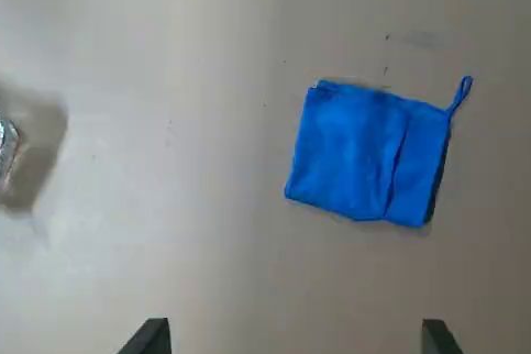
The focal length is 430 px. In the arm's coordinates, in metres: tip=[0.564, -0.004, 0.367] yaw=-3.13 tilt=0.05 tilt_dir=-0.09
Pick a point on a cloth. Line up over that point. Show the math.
Cloth: pixel (371, 147)
Spot straight below the gripper: (329, 188)
Error right in the picture ≈ 0.047 m
Error up in the picture ≈ 0.046 m
Picture right, in the arm's axes = (cos(yaw), sin(yaw)) = (cos(-3.13), sin(-3.13)) = (-1.000, -0.012)
Picture up, in the arm's axes = (-sin(yaw), cos(yaw)) = (0.012, -1.000)
Move = error right * picture right + error up * picture up = 0.047 * (-1.000, -0.012) + 0.046 * (0.012, -1.000) = (-0.046, -0.047) m
Target = tip + move = (0.564, -0.004) + (-0.046, -0.047) = (0.518, -0.051) m
Length of the move = sqrt((-0.046)^2 + (-0.047)^2) = 0.066 m
Already lined up (within 0.02 m)? 0.066 >= 0.02, so no
